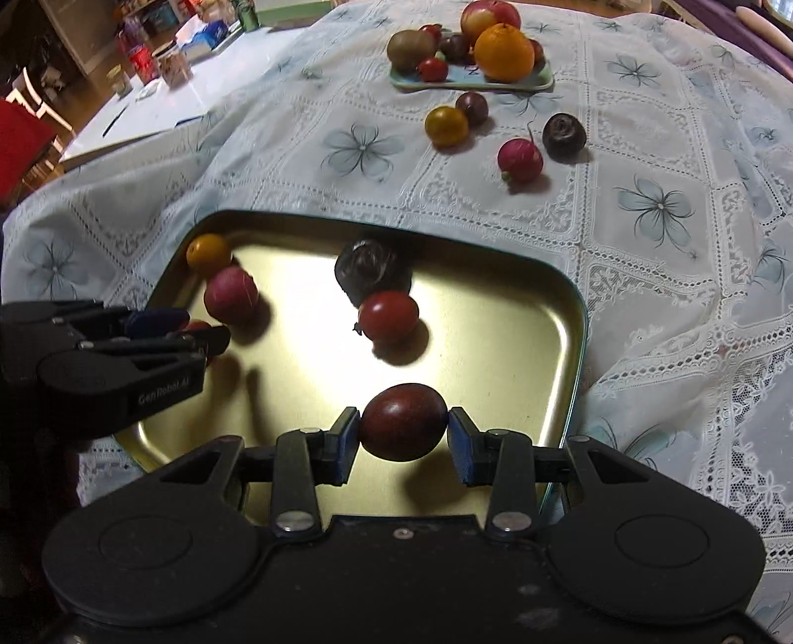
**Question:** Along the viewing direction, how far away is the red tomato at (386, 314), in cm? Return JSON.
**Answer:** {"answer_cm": 21.6}

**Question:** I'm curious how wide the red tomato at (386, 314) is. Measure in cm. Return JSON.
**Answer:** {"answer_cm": 3.3}

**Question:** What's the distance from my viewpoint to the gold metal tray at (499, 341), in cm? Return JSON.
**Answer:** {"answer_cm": 22.5}

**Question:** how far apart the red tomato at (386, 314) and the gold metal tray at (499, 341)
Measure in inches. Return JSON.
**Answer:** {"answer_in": 2.8}

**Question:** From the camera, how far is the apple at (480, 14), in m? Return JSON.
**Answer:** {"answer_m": 0.313}

